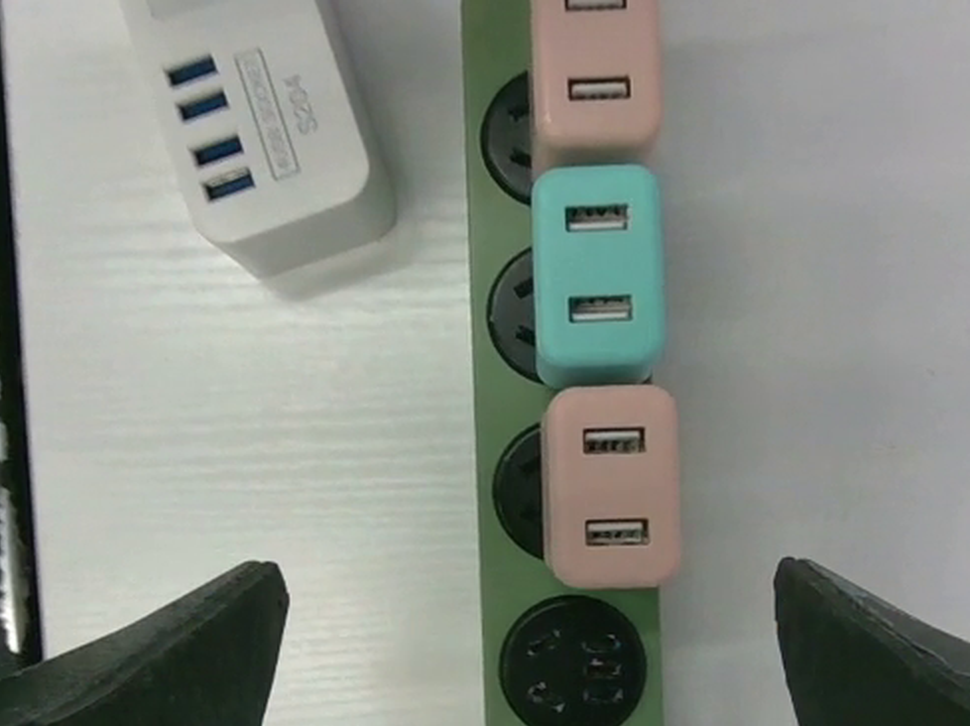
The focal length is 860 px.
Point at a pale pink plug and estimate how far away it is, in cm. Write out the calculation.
Pixel: (598, 94)
Edges: (532, 87), (661, 87)
Span in the image = 661 − 532 = 129 px
Physical span ≈ 2.6 cm
Depth = focal length × physical span / span in the image = 860 × 2.6 / 129 = 17.3 cm
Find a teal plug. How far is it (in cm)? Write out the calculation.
Pixel: (598, 248)
Edges: (594, 168), (602, 384)
Span in the image = √((602 − 594)² + (384 − 168)²) = 216 px
Physical span ≈ 4.2 cm
Depth = focal length × physical span / span in the image = 860 × 4.2 / 216 = 16.7 cm
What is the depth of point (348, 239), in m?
0.237
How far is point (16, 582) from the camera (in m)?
0.248
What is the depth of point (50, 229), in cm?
24.9
